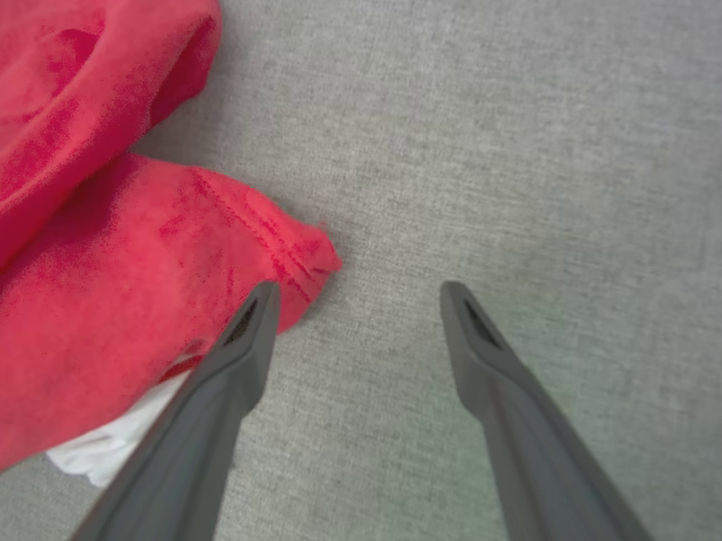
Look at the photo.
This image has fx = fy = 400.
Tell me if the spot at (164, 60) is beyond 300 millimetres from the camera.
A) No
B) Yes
A

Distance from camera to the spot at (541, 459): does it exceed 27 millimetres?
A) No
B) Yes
B

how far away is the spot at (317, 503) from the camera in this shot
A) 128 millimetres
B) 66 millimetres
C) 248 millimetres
A

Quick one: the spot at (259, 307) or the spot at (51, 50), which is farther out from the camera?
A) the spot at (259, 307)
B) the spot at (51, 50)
B

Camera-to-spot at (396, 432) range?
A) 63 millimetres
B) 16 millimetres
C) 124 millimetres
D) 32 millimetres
C

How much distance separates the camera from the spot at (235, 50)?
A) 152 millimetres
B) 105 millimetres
A

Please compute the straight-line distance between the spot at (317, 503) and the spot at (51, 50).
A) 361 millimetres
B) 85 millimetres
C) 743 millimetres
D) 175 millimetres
D

